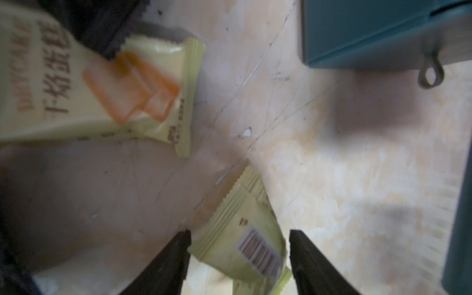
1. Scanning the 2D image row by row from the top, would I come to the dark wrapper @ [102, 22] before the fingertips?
Yes.
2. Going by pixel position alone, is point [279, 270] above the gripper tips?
No.
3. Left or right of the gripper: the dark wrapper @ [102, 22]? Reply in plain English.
With the gripper as reference, the dark wrapper @ [102, 22] sits to the left.
